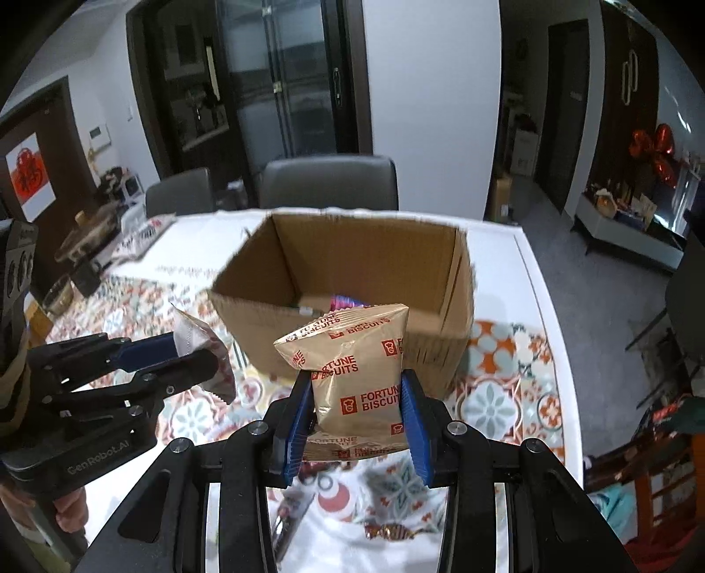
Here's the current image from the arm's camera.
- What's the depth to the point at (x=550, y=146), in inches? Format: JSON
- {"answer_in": 81.0}
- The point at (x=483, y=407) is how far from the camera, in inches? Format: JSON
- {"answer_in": 11.0}
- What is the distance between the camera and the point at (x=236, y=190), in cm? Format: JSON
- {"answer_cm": 208.7}
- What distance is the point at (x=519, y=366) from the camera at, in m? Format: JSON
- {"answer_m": 0.308}
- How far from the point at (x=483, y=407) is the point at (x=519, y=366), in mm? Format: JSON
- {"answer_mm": 82}
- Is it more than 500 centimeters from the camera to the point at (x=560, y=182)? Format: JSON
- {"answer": false}
